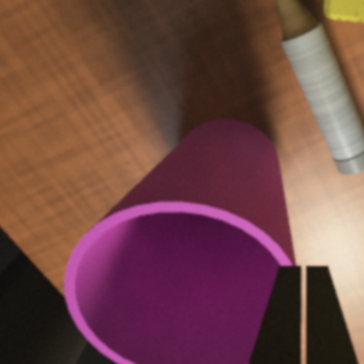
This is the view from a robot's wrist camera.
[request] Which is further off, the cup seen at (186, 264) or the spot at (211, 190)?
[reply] the cup seen at (186, 264)
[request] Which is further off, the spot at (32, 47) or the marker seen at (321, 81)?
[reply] the spot at (32, 47)
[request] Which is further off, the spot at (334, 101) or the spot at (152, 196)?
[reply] the spot at (334, 101)
